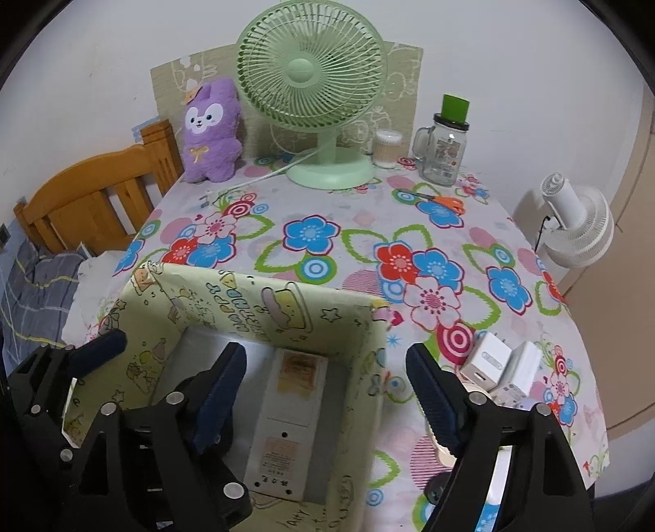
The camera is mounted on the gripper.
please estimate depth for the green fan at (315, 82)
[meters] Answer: 0.25 m
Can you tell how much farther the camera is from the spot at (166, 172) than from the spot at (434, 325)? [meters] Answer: 0.23 m
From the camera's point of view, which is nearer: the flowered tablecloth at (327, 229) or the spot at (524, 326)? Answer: The spot at (524, 326)
